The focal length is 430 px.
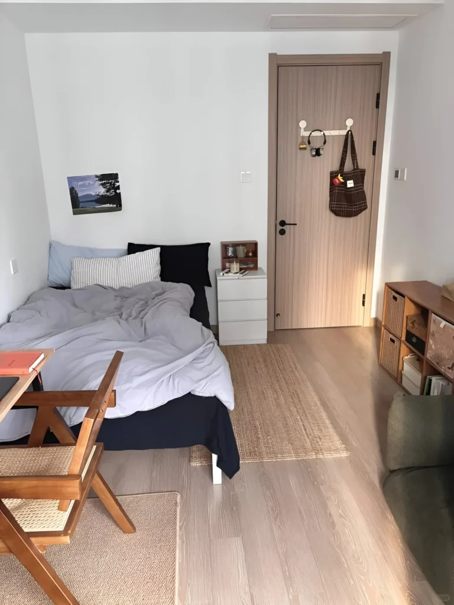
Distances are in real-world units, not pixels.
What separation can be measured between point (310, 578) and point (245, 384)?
1.45 metres

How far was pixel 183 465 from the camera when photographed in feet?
7.08

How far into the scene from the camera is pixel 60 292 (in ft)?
9.84

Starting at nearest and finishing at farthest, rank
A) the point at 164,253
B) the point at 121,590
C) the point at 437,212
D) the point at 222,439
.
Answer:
the point at 121,590
the point at 222,439
the point at 437,212
the point at 164,253

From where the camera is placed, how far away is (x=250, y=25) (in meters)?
3.09

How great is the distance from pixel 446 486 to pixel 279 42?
3.19m

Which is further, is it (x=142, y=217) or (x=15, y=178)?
(x=142, y=217)

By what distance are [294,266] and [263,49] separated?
172 centimetres

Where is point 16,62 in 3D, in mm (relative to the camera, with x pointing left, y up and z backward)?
(1462, 1672, -2980)

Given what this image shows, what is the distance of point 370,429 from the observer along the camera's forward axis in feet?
7.96

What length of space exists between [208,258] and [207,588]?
2.59 m

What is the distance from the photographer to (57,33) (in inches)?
124

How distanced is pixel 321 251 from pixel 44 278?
7.58ft

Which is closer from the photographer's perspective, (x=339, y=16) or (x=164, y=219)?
(x=339, y=16)

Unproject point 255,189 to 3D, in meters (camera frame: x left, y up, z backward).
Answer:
(-0.24, 0.95, -3.59)

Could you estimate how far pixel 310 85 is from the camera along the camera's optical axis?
3.40 m

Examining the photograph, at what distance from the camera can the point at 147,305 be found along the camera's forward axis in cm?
278

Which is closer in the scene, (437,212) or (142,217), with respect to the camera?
(437,212)

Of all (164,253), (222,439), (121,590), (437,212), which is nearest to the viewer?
(121,590)

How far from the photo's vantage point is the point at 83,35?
315 centimetres

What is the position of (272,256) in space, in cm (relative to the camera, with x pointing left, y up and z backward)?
(-40, 40, -371)

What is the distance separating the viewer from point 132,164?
11.4ft

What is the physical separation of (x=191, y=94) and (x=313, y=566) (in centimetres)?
321
